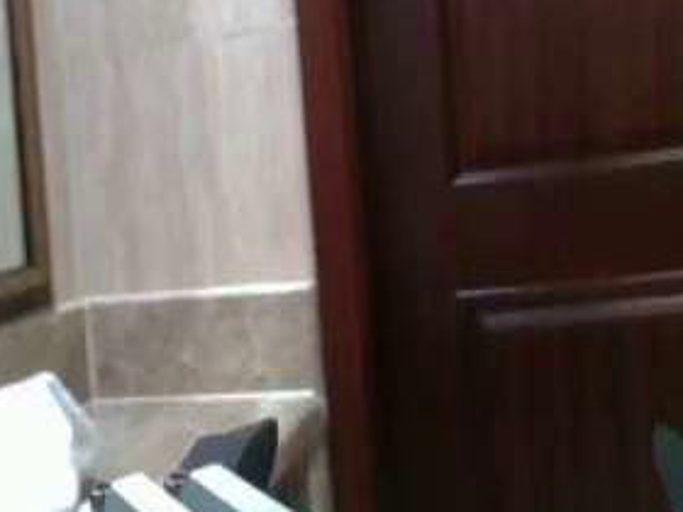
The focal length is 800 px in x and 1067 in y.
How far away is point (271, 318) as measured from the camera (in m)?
1.210

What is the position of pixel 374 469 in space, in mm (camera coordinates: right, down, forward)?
(52, 237, 1207)

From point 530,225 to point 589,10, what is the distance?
0.263m

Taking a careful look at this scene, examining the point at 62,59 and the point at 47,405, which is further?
the point at 62,59

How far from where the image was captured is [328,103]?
1.155 metres

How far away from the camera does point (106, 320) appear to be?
1282 millimetres

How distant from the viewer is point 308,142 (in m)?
1.167

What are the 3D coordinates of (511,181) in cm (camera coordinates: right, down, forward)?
(26.5, -8.8, 121.5)

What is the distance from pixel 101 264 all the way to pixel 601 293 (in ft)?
2.559

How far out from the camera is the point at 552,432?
1235 mm

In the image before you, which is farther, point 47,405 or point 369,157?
point 369,157

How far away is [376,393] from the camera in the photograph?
3.999ft

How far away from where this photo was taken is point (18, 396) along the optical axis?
85.1cm

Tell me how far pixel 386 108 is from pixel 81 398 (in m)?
0.573

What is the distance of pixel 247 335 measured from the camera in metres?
1.221

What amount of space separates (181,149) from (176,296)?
16.8 centimetres

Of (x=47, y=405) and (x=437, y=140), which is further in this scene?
(x=437, y=140)

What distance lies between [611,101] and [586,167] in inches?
3.30

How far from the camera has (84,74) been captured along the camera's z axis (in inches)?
50.54

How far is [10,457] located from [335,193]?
20.50 inches

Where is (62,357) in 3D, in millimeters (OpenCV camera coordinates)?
(-406, 109, 1225)
